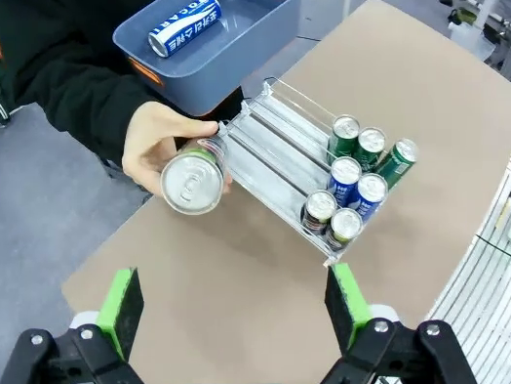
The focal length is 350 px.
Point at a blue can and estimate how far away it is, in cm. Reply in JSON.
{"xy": [185, 26], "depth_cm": 55.3}
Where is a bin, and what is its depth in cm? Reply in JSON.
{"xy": [205, 83], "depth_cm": 46.0}
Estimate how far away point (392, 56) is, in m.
0.855
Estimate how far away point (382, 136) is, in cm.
59.9
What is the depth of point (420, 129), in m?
0.749
